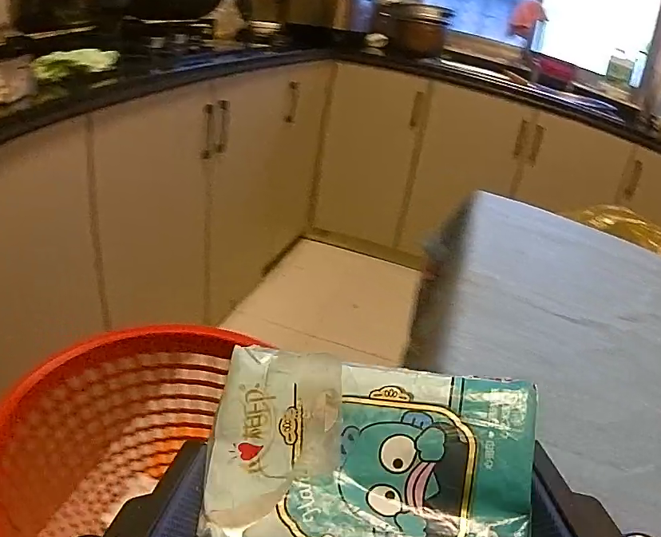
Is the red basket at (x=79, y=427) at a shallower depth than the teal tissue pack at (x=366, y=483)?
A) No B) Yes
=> A)
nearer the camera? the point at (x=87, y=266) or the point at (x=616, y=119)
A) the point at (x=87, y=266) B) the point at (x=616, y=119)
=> A)
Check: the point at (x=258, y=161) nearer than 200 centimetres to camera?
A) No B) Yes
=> B)
